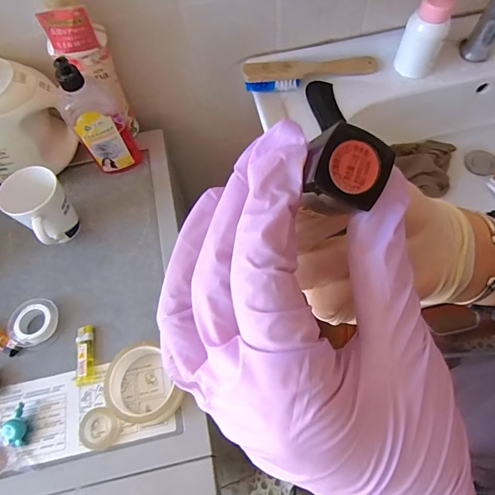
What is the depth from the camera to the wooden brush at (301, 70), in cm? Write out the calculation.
Edges: (244, 78), (377, 70)
True span across the view ≈ 22.3 cm
Span in pixels = sqrt((377 - 244)^2 + (78 - 70)^2) = 133 px
Focal length ≈ 390 px
Distance = focal length * true span / span in pixels = 390 * 22.3 / 133 = 65.4 cm
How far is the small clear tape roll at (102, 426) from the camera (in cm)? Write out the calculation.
Edges: (99, 406), (99, 451)
True span across the view ≈ 5.3 cm
Span in pixels = 451 - 406 = 45 px
Distance = focal length * true span / span in pixels = 390 * 5.3 / 45 = 45.9 cm
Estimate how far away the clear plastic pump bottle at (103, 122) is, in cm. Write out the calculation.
Edges: (55, 59), (132, 167)
True span across the view ≈ 20.0 cm
Span in pixels = sqrt((132 - 55)^2 + (167 - 59)^2) = 133 px
Distance = focal length * true span / span in pixels = 390 * 20.0 / 133 = 58.6 cm
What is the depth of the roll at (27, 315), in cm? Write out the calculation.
Edges: (8, 322), (58, 322)
True span across the view ≈ 6.9 cm
Span in pixels = 58 - 8 = 50 px
Distance = focal length * true span / span in pixels = 390 * 6.9 / 50 = 53.8 cm
